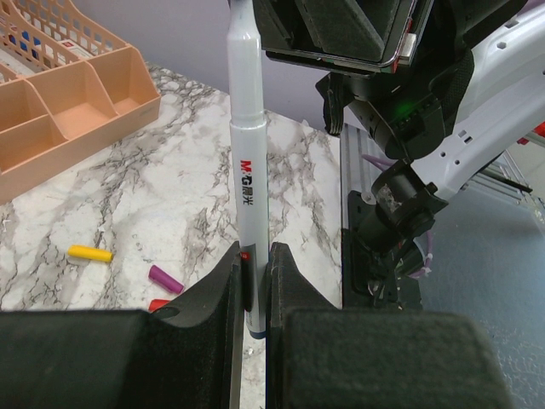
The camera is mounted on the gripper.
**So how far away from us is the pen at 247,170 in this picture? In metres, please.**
Around 0.095 metres

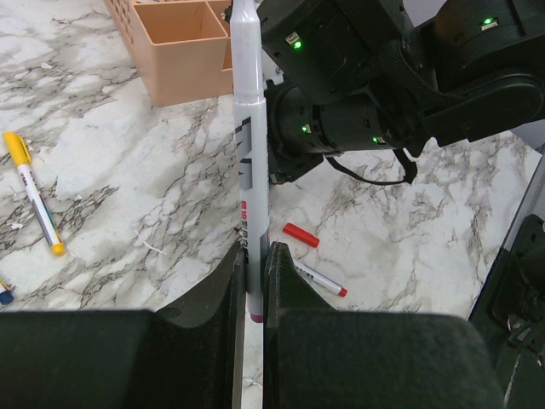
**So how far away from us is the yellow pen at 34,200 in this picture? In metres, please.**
Around 0.305 metres

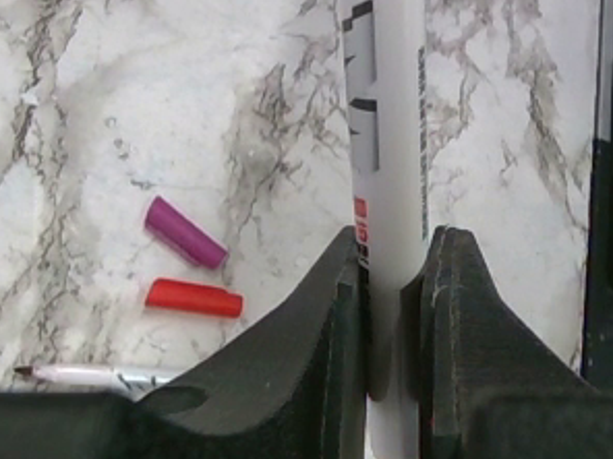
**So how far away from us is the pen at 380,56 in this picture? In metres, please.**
Around 0.093 metres

